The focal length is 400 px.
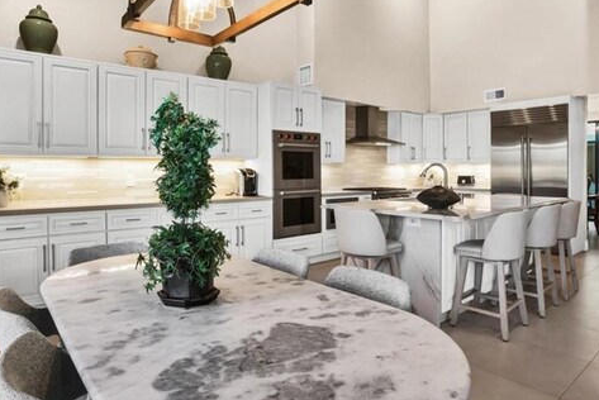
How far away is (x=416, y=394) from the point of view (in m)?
0.88

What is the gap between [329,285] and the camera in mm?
1834

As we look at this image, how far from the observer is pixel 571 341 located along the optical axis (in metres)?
3.05

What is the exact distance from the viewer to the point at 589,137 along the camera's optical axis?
988 centimetres

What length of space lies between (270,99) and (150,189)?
1.81 metres

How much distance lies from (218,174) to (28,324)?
13.2 feet

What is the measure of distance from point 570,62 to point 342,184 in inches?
146

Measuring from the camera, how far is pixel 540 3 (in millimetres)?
5887

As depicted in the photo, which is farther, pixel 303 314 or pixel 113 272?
pixel 113 272

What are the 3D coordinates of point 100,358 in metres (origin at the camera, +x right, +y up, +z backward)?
(-0.50, -0.40, -1.04)

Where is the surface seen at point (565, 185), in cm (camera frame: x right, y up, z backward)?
(377, 22, -573)

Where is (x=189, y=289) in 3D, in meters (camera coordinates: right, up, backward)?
(-0.38, -0.31, -1.42)

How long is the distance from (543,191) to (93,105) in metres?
6.02

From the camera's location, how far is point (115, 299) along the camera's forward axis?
1.51 meters

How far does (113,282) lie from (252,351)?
3.02 feet

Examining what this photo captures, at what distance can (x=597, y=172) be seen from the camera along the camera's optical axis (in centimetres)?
979

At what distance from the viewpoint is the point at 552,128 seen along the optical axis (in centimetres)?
578

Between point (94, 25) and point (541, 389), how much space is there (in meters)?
4.98

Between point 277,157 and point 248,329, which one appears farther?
point 277,157

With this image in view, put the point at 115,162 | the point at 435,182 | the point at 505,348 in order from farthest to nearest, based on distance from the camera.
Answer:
1. the point at 435,182
2. the point at 115,162
3. the point at 505,348

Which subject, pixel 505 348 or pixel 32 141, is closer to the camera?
pixel 505 348

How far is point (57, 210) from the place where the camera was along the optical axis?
350cm

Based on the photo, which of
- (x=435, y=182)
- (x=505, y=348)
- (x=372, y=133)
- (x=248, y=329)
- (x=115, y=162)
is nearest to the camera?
(x=248, y=329)
